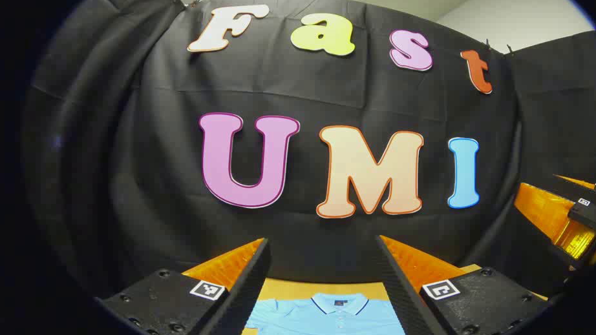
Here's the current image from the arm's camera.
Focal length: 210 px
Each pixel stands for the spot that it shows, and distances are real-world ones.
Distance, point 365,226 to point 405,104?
Around 0.456 m
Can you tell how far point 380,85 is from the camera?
Around 0.592 m
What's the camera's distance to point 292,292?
Around 0.551 m
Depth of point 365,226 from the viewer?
Around 0.559 m
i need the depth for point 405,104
Around 0.573 m
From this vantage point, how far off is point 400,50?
Around 0.606 m
